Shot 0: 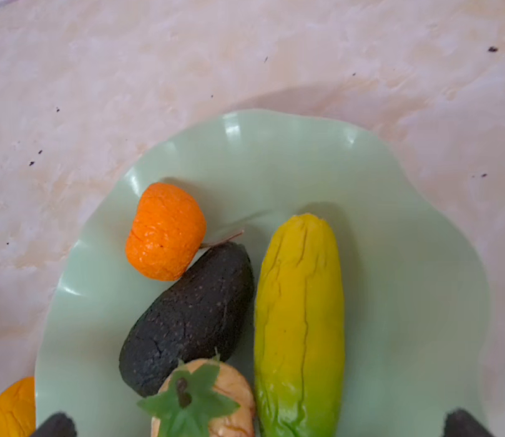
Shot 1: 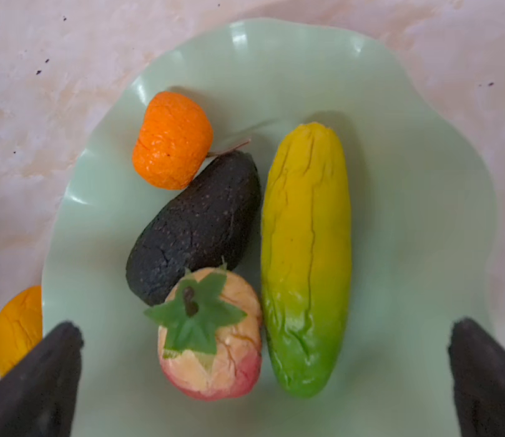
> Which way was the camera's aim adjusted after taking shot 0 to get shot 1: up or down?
down
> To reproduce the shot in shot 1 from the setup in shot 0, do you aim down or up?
down
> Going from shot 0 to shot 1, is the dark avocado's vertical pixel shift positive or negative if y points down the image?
negative
